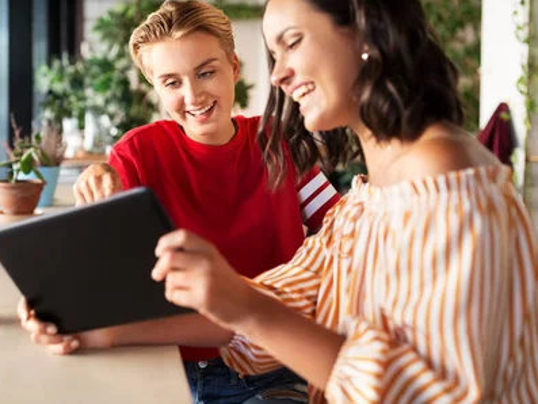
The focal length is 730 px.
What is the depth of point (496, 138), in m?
3.154
